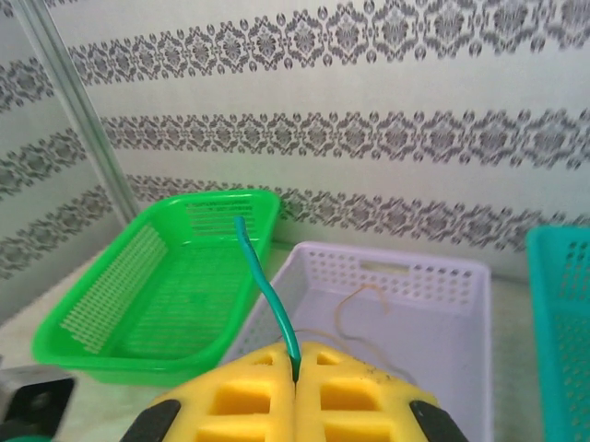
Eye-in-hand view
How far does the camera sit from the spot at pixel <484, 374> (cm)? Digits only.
32.6
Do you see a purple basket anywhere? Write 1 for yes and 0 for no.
1
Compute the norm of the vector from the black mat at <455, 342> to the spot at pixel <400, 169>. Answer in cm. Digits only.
not in view
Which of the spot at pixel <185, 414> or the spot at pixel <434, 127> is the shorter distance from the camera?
spot at pixel <185, 414>
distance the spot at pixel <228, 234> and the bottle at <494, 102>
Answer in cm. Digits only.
not found
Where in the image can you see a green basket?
<111, 313>
